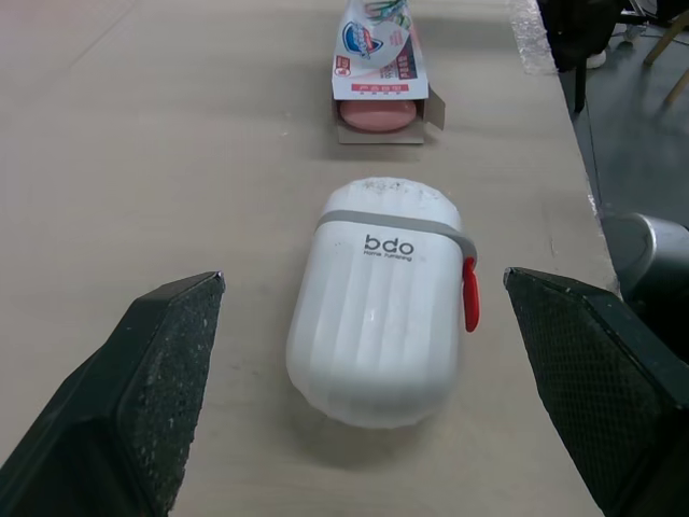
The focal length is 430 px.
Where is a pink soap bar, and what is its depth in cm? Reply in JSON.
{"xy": [378, 114], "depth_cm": 26.0}
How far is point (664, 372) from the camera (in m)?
0.060
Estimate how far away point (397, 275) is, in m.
0.157
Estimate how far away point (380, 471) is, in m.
0.154
